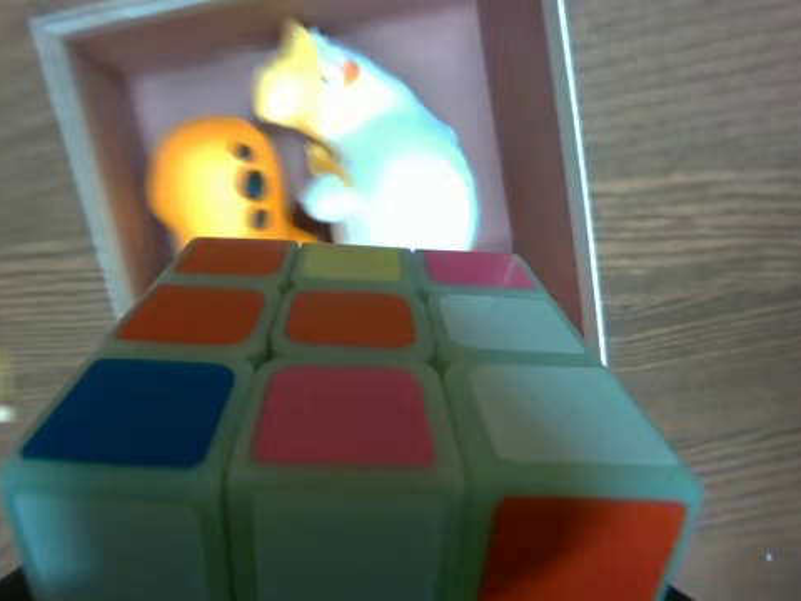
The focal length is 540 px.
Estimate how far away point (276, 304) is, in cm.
8.6
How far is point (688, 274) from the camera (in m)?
0.32
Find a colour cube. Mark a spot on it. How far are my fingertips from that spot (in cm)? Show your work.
Where the fingertips would meet: pixel (340, 494), depth ~ 9.5 cm
Colour cube: pixel (341, 431), depth ~ 6.0 cm
Ahead = object depth - fingertip depth = 6.0 - 9.5 = -3.5 cm
Right of the fingertips ~ 0.0 cm
Down from the fingertips ~ -1.9 cm
Total distance = sqrt(ahead**2 + right**2 + down**2) = sqrt((-3.5)**2 + 0.0**2 + (-1.9)**2) = 4.0 cm
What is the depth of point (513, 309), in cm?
8.7
